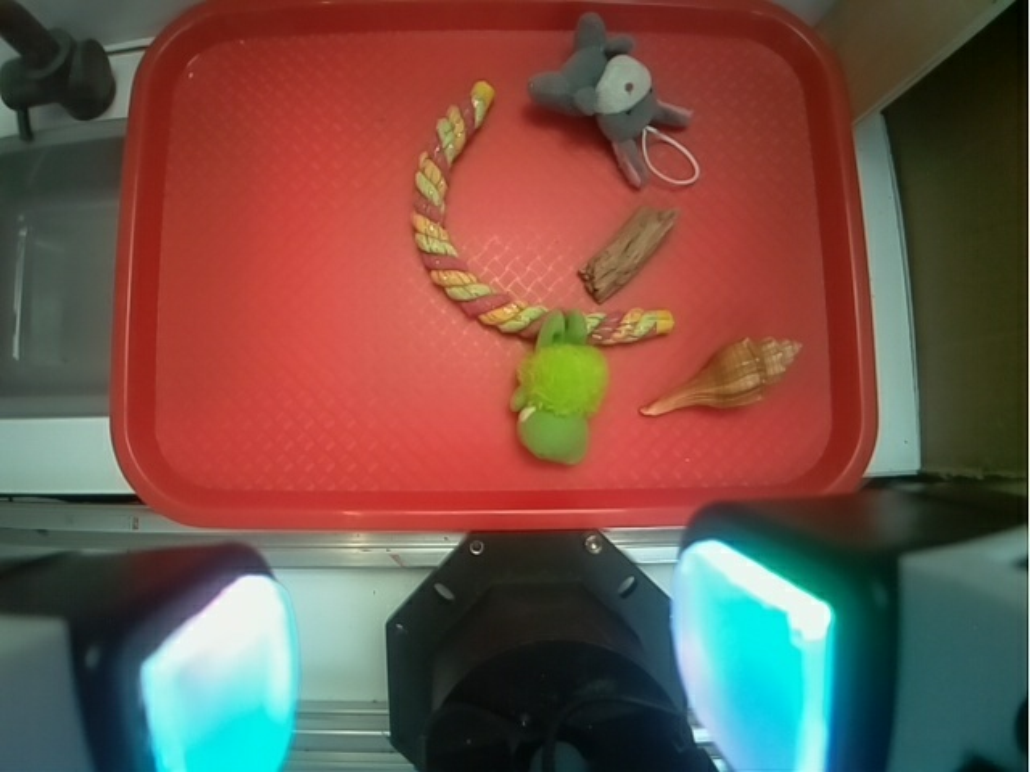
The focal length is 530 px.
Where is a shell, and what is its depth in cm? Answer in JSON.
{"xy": [734, 373], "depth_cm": 26.5}
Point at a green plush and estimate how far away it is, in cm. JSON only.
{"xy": [559, 394], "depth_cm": 25.6}
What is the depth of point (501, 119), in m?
0.300
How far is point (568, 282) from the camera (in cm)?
29.3
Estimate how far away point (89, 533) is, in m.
0.284
